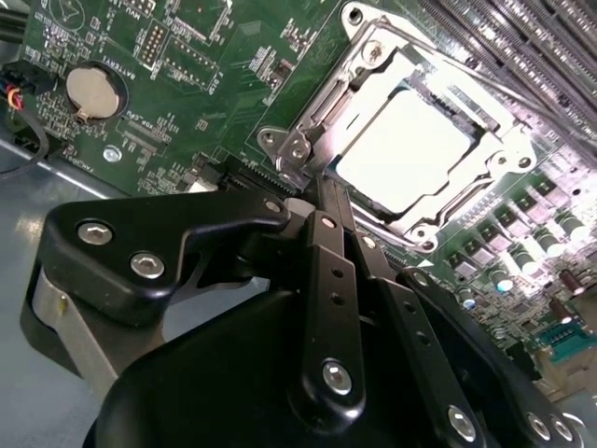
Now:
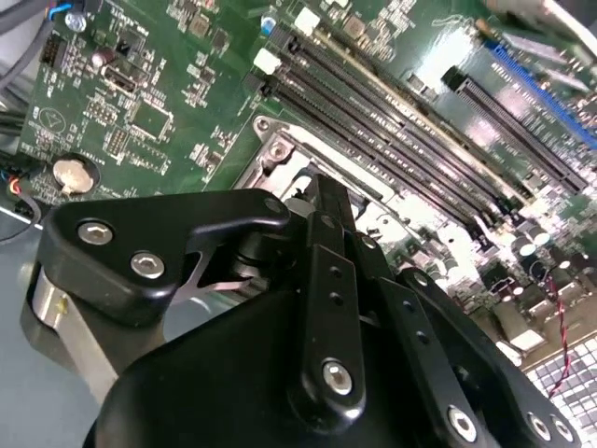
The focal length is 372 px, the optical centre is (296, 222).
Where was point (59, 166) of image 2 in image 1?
[74, 80]
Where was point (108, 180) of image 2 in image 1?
[138, 103]
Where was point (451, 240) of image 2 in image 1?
[576, 191]
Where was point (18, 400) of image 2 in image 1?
[17, 397]
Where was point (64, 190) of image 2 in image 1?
[81, 114]
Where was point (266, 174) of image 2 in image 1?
[352, 88]
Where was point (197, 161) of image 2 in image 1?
[258, 74]
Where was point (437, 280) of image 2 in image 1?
[551, 247]
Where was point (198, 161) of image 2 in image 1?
[260, 74]
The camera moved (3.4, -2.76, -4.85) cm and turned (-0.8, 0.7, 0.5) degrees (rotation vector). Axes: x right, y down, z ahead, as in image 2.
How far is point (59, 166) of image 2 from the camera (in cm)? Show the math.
In image 1: (74, 80)
Lens distortion: small
Corrected for the turn = (74, 80) rotated by (0.8, -0.7, -0.5) degrees = (65, 75)
Parallax in y = 75 - 166 = -91 px
Pixels from centre = 75 - 222 = -147 px
Depth = (focal length * move down - pixels from centre * move ahead) / parallax = (372 * (-2.76) - (-147) * (-4.85)) / (-91) = (-1026.72 - 712.95) / (-91) = -1739.67 / (-91) = 19.1 cm
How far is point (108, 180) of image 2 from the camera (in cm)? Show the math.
In image 1: (138, 103)
Lens distortion: small
Corrected for the turn = (138, 103) rotated by (0.8, -0.7, -0.5) degrees = (131, 98)
Parallax in y = 98 - 180 = -82 px
Pixels from centre = 98 - 222 = -124 px
Depth = (focal length * move down - pixels from centre * move ahead) / parallax = (372 * (-2.76) - (-124) * (-4.85)) / (-82) = (-1026.72 - 601.4) / (-82) = -1628.12 / (-82) = 19.9 cm
